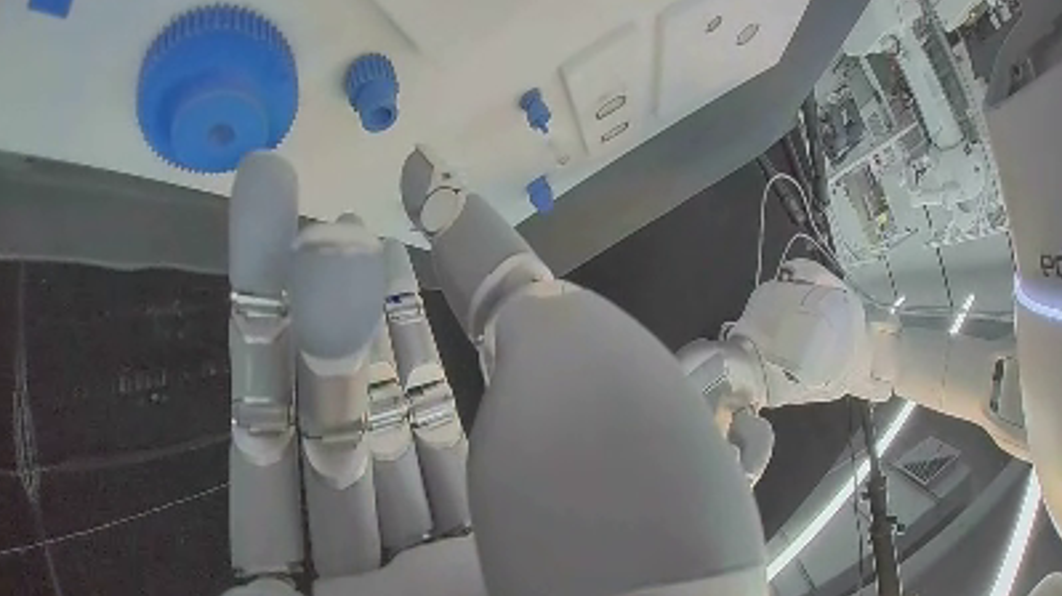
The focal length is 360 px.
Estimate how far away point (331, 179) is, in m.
0.189
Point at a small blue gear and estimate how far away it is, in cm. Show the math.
Pixel: (371, 91)
Opposite edges: (371, 54), (371, 131)
Span in pixels = 131 − 54 = 77 px
Actual span ≈ 2.7 cm
Depth = focal length × actual span / span in pixels = 360 × 2.7 / 77 = 12.6 cm
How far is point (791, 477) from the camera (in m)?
1.005
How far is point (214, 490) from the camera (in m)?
0.492
